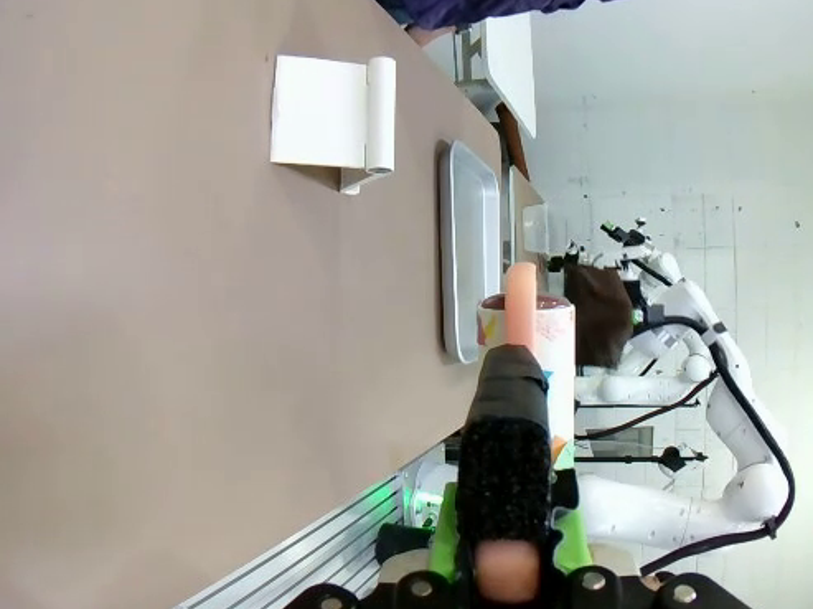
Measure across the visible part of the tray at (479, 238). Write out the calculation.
Real span ≈ 37.1 cm
Edges: (467, 147), (474, 360)
Span in pixels = √((474 − 467)² + (360 − 147)²) = 213 px
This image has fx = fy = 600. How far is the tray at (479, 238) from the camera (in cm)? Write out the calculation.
Distance = focal length × real span ÷ span in pixels = 600 × 37.1 ÷ 213 = 104.5 cm
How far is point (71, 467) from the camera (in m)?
0.288
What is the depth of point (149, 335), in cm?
35.7
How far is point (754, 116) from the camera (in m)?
3.470
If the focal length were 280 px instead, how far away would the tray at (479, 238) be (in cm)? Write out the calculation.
Distance = focal length × real span ÷ span in pixels = 280 × 37.1 ÷ 213 = 48.8 cm
